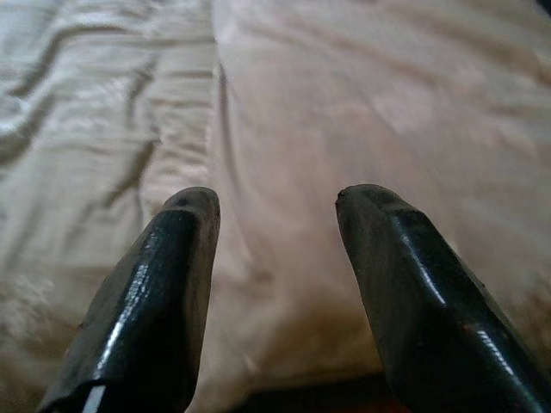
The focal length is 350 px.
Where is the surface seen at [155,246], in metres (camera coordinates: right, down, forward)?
(-0.022, 0.008, 0.063)

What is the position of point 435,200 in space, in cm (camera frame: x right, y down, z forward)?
(10.5, -0.2, 23.3)

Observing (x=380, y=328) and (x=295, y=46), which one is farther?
(x=295, y=46)

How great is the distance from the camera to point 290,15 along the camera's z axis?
344mm

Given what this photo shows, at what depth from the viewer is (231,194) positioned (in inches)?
8.48

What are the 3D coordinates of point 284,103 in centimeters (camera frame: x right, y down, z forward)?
(0.5, -7.6, 26.2)

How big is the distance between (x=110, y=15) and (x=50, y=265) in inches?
16.10

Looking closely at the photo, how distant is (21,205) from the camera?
0.33 m

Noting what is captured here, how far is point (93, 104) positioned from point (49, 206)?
0.15 m

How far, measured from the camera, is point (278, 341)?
0.647ft

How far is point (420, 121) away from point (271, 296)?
6.91 inches

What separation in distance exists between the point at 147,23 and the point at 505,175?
51.4cm

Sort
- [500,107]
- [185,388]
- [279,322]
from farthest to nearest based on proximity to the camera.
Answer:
[500,107], [279,322], [185,388]

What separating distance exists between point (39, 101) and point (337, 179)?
1.292ft

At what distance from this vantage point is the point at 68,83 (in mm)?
437

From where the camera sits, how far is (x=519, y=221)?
233 millimetres

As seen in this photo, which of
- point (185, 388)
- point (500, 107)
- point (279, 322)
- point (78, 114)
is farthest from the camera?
point (78, 114)

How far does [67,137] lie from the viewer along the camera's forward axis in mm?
386

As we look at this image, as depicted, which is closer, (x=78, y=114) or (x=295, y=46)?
(x=295, y=46)

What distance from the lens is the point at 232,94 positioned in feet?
0.88

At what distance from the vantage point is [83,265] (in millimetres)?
303

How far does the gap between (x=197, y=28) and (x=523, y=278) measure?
1.676ft

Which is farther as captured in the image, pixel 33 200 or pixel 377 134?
pixel 33 200
